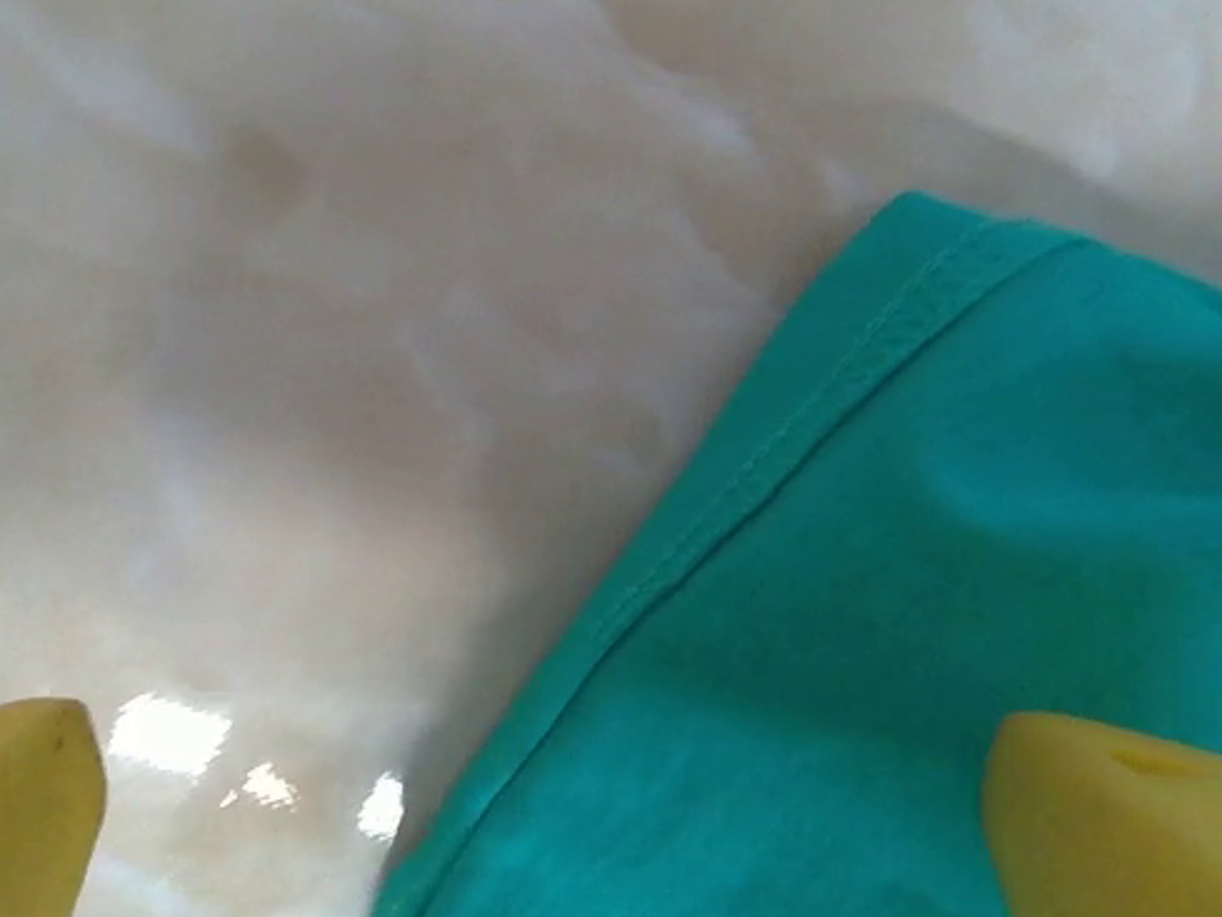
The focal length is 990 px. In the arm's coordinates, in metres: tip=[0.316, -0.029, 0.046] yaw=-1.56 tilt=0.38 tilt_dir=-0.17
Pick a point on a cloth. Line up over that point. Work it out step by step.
Cloth: at (1025, 470)
Going straight down, the gripper lands at: (523, 642)
Error right in the image ≈ 0.061 m
Error up in the image ≈ 0.023 m
Image right, in the arm's axes = (cos(yaw), sin(yaw)) = (cos(-1.56), sin(-1.56)) = (0.011, -1.000)
Image up, in the arm's axes = (-sin(yaw), cos(yaw)) = (1.000, 0.011)
Move = error right × image right + error up × image up = 0.061 × (0.011, -1.000) + 0.023 × (1.000, 0.011) = (0.024, -0.061) m
Goal = tip + move = (0.316, -0.029) + (0.024, -0.061) = (0.340, -0.090) m
Distance to move = √(0.024² + (-0.061)²) = 0.066 m
Lined up to begin with (within 0.02 m)? 0.066 ≥ 0.02, so no
